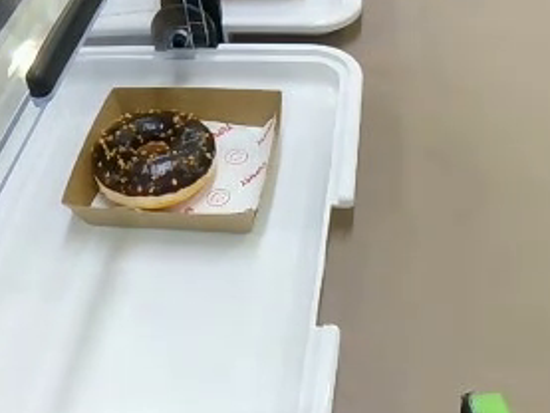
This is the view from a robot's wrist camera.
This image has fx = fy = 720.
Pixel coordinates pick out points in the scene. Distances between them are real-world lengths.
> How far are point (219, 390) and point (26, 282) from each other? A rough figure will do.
~16cm
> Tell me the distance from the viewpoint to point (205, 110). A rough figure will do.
~57cm
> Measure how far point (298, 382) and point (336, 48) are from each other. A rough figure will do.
~30cm
